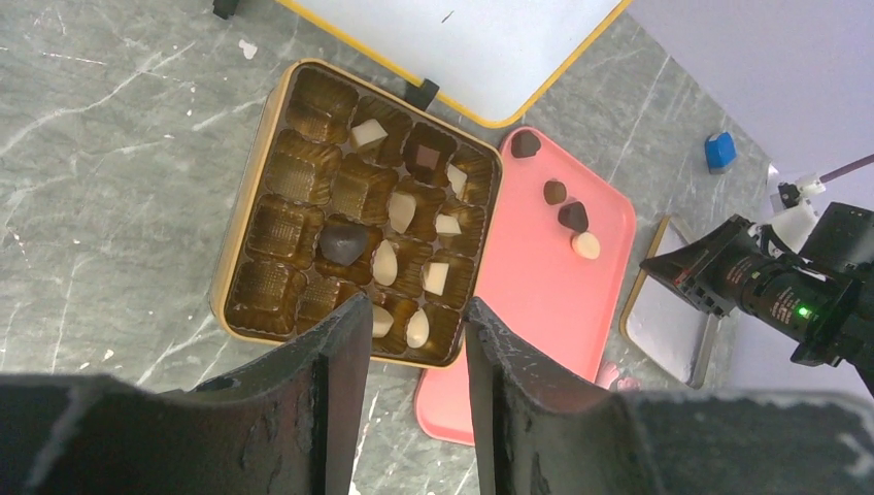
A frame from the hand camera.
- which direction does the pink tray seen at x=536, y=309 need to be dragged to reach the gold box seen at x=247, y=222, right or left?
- Left.
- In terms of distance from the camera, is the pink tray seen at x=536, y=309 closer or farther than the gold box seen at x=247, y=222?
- Farther.
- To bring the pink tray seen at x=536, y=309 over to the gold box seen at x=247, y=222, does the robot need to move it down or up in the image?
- Up.
